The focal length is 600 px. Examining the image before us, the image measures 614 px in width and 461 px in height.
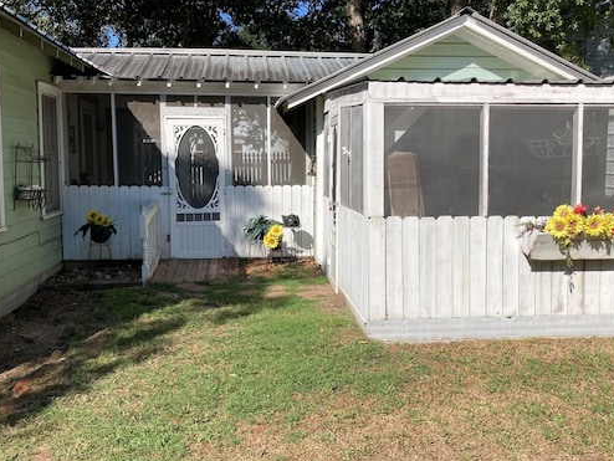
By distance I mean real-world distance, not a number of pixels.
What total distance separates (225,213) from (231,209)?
0.11 meters

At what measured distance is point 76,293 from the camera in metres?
7.21

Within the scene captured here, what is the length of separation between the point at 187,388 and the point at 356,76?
4.31m

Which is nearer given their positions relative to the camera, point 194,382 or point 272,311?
point 194,382

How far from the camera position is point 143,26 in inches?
751

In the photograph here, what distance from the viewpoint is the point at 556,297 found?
534 centimetres

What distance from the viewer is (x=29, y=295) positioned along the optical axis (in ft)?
22.6

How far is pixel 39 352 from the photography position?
16.5ft

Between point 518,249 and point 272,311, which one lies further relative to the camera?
point 272,311

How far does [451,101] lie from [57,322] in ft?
14.2

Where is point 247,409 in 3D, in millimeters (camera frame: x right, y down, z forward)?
(-375, 1134, 3803)

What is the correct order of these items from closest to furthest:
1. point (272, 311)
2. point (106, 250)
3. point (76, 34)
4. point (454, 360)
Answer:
1. point (454, 360)
2. point (272, 311)
3. point (106, 250)
4. point (76, 34)

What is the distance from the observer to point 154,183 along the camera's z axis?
8986 mm

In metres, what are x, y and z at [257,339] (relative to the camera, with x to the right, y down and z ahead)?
(-0.43, 0.96, 5.25)

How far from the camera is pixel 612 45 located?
13.8 m

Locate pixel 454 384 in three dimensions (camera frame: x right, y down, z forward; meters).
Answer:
(1.04, 1.09, 4.29)

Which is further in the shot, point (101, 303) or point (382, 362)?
point (101, 303)

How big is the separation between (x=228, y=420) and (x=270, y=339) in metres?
1.61

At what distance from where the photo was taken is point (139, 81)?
846cm

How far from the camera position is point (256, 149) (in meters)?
9.21

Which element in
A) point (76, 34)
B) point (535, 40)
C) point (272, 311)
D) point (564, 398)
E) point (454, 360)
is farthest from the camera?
point (76, 34)

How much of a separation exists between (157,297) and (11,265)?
1580 millimetres

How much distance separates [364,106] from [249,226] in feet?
14.4
